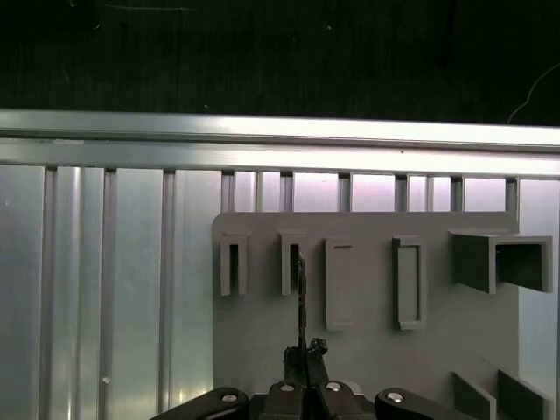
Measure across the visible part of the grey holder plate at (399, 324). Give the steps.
Actual size ≈ 20.6 cm
Edge pixels: (213, 315), (517, 315)
Size in the image = 517 − 213 = 304 px
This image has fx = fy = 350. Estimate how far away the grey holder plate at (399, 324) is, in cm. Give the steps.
Distance from the camera = focal length × actual size / size in the image = 350 × 20.6 / 304 = 23.7 cm
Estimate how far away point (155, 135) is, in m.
0.231
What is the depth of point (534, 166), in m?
0.241
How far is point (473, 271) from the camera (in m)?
0.210
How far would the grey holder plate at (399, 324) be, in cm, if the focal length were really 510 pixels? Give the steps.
Distance from the camera = focal length × actual size / size in the image = 510 × 20.6 / 304 = 34.6 cm
